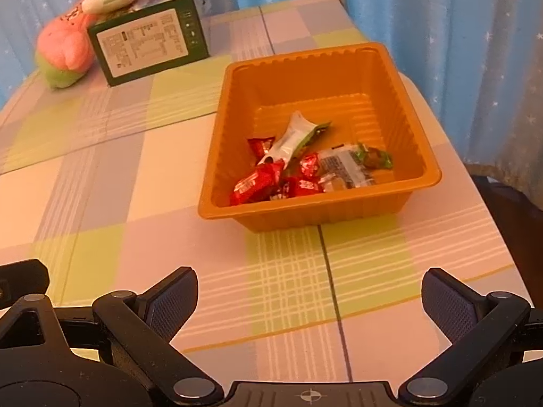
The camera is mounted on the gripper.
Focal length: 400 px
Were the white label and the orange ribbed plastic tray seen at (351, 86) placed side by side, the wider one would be the orange ribbed plastic tray.
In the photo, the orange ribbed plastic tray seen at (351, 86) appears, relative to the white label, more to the right.
